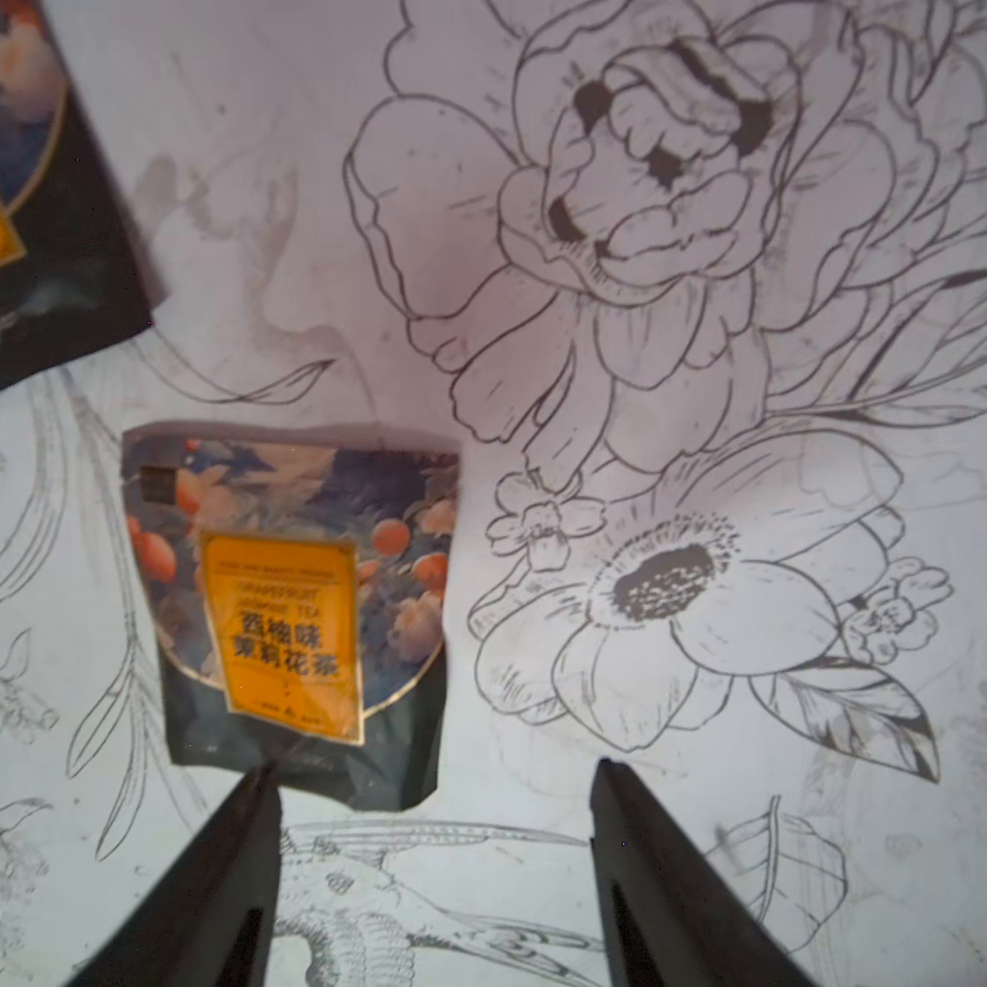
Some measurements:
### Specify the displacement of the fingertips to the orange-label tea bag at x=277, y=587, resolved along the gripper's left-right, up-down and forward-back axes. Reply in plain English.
Looks like 3.7 cm to the left, 1.1 cm up and 4.1 cm forward.

